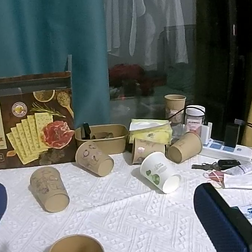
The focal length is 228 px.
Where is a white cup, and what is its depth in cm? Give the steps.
Position in the image: (159, 172)
Endpoints: (151, 183), (171, 162)
Size in pixels = sqrt((171 - 151)**2 + (183 - 162)**2) = 29 px
Real size ~ 6.4 cm
Depth = focal length * real size / size in pixels = 228 * 6.4 / 29 = 50.3 cm
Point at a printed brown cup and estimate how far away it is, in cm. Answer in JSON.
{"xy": [49, 189], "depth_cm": 43.4}
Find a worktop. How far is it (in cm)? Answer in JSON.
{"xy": [155, 225], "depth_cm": 38.9}
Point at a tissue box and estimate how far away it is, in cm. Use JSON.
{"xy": [149, 131], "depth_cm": 64.3}
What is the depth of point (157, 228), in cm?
38.0
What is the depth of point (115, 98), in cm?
118.6
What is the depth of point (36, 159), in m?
0.628
